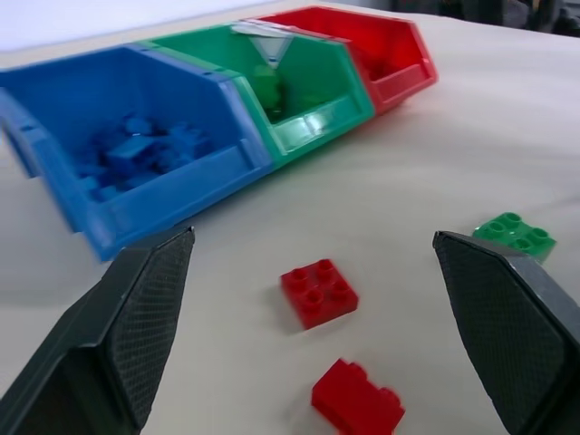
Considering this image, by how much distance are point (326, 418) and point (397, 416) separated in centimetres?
2.9

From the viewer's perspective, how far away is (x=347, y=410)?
13.8cm

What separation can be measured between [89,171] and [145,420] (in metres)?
0.248

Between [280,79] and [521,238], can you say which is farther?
[280,79]

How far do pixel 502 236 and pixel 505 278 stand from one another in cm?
15.8

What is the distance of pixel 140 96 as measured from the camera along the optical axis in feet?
1.009

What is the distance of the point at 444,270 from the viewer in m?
0.097

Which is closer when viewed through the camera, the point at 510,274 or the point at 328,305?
the point at 510,274

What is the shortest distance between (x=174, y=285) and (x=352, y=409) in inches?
3.74

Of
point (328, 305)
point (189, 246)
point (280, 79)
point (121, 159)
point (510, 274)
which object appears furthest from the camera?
point (280, 79)

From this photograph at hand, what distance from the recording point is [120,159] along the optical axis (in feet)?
0.864

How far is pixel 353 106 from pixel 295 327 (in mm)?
198

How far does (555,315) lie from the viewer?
0.060 m

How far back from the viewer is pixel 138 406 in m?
0.066

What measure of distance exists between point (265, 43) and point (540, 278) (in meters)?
0.350

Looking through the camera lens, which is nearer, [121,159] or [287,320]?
[287,320]

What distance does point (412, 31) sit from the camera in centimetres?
36.9

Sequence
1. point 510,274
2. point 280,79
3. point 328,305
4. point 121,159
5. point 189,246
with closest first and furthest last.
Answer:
point 510,274 < point 189,246 < point 328,305 < point 121,159 < point 280,79

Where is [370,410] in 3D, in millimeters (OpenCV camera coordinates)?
(31, 75, 137)

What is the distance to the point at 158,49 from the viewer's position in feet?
0.956

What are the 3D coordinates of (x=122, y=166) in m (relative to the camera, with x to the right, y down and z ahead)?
(-0.125, -0.039, 0.265)

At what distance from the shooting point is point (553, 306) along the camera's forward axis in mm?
62

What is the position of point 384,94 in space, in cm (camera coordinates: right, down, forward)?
(8.6, -11.3, 32.3)
